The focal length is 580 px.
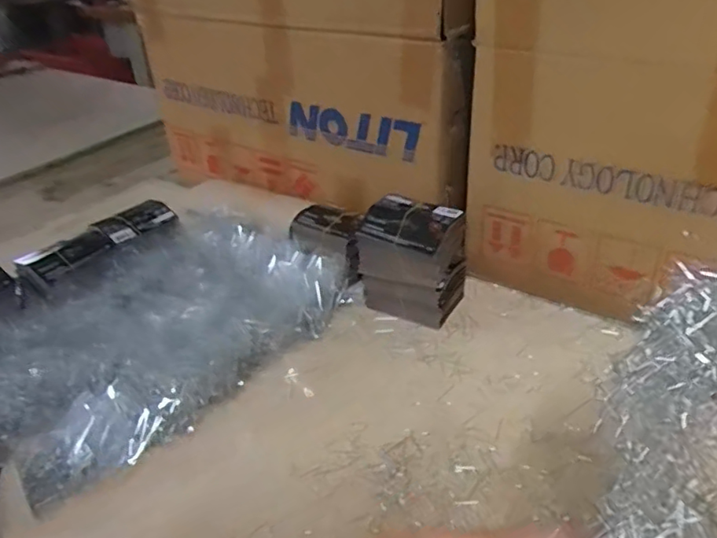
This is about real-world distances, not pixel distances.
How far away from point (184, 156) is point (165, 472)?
0.72m

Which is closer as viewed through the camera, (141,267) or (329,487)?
(329,487)

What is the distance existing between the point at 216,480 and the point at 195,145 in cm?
70.8

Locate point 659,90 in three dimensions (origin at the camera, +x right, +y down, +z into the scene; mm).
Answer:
(283, -168, 545)

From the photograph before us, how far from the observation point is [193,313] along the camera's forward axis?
2.189 feet

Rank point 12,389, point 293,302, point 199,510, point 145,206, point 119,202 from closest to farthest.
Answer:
point 199,510, point 12,389, point 293,302, point 145,206, point 119,202

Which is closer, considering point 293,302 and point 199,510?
point 199,510

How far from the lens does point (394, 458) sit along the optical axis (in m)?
0.53

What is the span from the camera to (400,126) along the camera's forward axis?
73.7 cm

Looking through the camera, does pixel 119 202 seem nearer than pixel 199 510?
No

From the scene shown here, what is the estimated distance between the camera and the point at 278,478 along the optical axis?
0.51 metres

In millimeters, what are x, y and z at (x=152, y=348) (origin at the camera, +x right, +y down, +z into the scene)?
(-214, 82, 603)

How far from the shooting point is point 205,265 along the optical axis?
0.73m

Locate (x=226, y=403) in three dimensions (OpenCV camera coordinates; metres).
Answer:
(-0.137, 0.139, 0.598)

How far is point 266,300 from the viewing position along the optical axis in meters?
0.67

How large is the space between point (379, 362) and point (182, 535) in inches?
10.48

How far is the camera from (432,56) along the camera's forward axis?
2.208 ft

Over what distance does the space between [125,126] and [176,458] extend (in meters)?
1.14

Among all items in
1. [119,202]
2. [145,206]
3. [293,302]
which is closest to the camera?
[293,302]

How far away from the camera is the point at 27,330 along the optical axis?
2.043 feet

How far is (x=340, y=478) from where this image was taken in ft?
1.68

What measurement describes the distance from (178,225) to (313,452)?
415 millimetres

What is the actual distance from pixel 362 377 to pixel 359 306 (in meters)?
0.12
